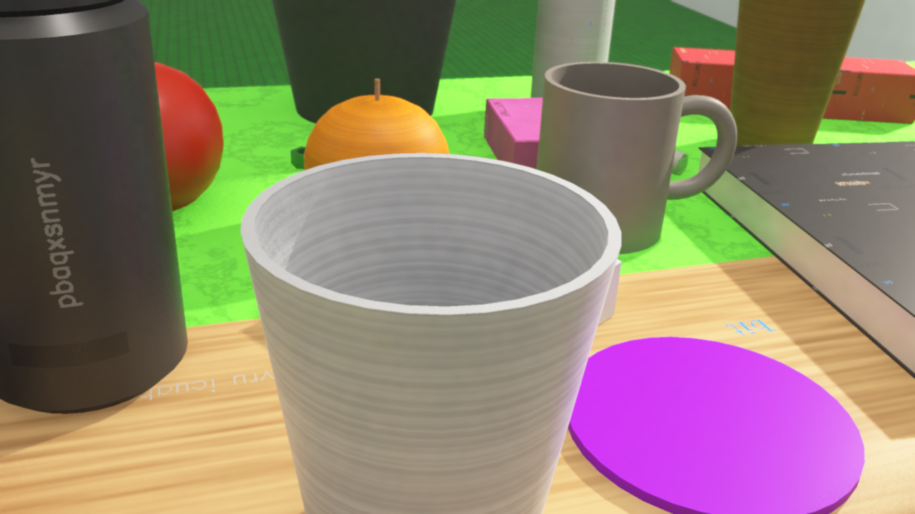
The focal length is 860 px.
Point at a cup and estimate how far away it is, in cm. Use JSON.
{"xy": [422, 369], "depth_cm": 17.3}
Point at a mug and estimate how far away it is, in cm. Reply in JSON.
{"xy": [626, 140], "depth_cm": 40.0}
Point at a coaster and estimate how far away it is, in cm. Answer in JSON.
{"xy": [714, 430], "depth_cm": 29.8}
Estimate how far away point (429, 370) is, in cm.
17.3
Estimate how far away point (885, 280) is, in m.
0.363
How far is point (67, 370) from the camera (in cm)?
28.3
